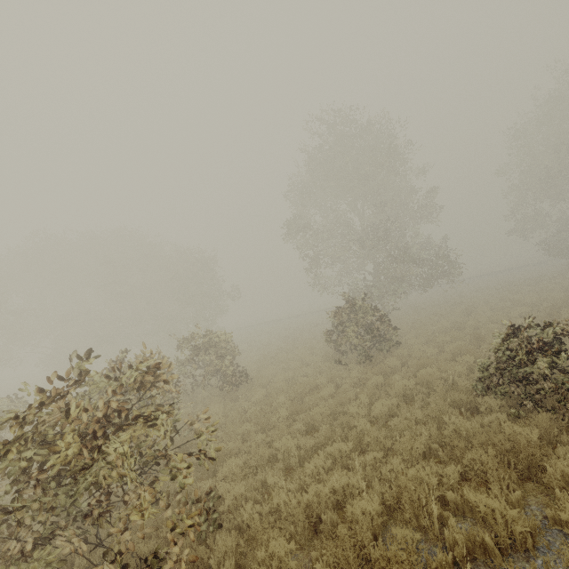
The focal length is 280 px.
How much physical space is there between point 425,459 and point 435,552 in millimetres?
2419

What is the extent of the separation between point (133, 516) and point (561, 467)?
6473mm

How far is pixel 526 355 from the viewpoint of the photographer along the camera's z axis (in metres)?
6.42

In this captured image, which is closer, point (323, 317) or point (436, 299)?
point (436, 299)

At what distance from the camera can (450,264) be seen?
23.2 m

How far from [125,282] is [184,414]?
26600mm

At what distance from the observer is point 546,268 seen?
109ft

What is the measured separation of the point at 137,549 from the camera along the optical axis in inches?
203

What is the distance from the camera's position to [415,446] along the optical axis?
6008 mm

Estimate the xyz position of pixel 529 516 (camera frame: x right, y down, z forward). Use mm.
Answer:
(3652, 3453, 4242)

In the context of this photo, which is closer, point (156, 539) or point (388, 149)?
point (156, 539)

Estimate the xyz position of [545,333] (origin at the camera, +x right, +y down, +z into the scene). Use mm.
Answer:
(5894, 1114, 6426)

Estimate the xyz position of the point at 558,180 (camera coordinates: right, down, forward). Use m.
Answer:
(23.11, -8.80, 23.97)

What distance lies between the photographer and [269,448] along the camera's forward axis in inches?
322

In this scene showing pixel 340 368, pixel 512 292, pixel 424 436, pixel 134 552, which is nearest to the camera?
pixel 134 552

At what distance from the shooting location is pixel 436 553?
13.0 ft

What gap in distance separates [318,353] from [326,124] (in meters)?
17.4

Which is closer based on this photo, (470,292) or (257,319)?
(470,292)

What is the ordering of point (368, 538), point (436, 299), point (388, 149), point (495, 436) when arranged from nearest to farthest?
point (368, 538), point (495, 436), point (388, 149), point (436, 299)

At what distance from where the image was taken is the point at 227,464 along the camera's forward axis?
6.63 metres

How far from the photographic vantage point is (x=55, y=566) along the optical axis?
15.2 feet
